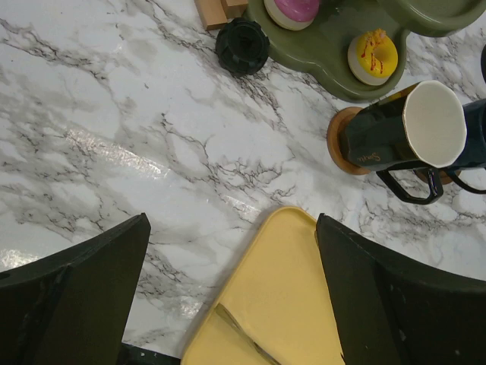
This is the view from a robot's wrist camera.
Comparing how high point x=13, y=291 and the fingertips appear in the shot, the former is lower.
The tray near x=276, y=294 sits 8.6 inches from the gripper's fingertips.
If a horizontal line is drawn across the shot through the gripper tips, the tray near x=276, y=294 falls below it.
